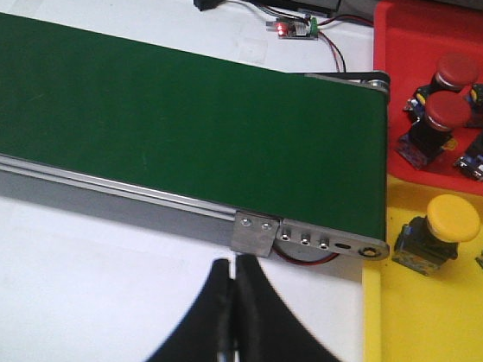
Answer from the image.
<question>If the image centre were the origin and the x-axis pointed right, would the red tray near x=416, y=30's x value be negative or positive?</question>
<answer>Positive.</answer>
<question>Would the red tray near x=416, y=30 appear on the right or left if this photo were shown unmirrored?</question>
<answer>Right.</answer>
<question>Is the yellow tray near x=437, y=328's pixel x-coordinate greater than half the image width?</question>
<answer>Yes.</answer>
